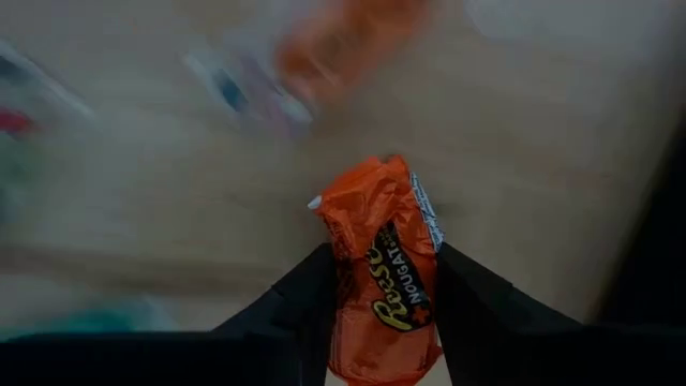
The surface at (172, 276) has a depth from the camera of 0.11 m.
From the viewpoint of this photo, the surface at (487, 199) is 0.11 m away.
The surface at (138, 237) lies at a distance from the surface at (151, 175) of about 0.02 m.
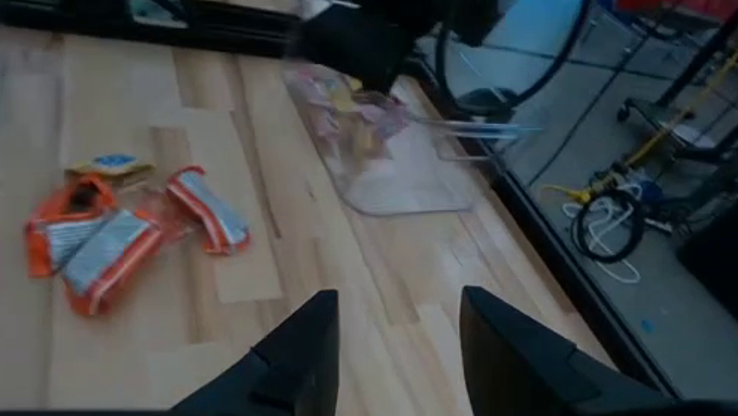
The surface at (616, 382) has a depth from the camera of 0.07 m.
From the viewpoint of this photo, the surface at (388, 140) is 0.50 m away.
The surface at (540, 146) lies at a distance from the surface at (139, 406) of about 2.51 m.
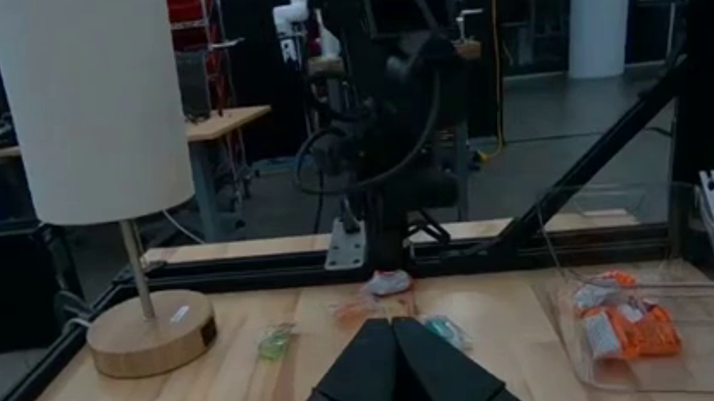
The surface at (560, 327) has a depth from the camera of 0.56 m.
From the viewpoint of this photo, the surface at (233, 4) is 3.57 m away.
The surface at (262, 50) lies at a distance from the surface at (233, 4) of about 0.33 m.
